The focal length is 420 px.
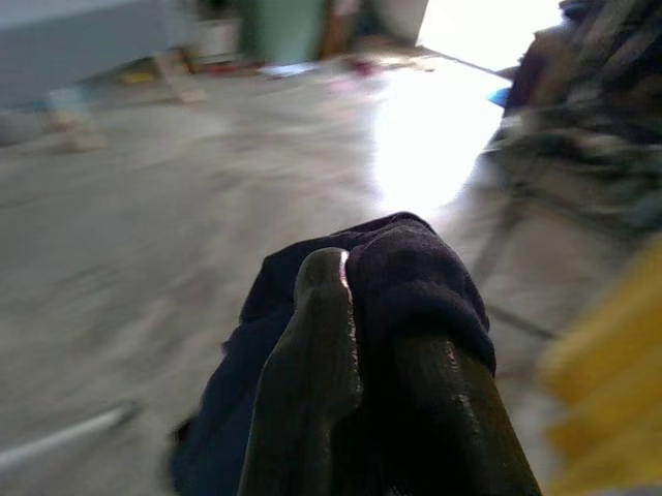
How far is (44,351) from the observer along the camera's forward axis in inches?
31.93

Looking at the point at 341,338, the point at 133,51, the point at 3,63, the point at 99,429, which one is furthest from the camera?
the point at 99,429

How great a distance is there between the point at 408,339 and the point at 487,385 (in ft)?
0.041

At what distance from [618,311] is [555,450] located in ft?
1.026

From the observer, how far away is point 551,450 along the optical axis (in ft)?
2.861

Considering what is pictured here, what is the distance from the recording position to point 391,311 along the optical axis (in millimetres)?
64

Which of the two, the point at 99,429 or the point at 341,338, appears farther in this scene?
the point at 99,429

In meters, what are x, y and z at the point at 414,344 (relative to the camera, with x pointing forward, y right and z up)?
(0.060, 0.011, -0.014)

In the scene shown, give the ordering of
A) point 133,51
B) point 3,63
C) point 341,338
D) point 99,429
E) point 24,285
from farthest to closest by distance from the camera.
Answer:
point 24,285, point 99,429, point 133,51, point 3,63, point 341,338

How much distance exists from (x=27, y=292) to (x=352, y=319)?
1049mm

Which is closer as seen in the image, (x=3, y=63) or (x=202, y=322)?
(x=3, y=63)

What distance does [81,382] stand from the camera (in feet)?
2.583

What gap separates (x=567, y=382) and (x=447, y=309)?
95.1cm

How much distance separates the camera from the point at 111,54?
30.3 cm

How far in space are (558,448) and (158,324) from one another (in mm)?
868

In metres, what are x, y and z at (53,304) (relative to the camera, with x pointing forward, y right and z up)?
(0.876, -0.593, -0.121)

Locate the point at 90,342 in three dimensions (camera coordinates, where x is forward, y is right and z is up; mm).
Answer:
(838, -492, -193)

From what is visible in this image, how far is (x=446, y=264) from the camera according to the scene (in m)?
0.072

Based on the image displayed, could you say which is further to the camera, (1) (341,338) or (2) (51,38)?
(2) (51,38)

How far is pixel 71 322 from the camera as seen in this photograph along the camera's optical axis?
33.71 inches

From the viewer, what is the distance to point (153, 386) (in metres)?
0.802

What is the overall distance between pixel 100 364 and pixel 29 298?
230mm

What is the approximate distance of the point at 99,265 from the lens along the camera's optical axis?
972mm
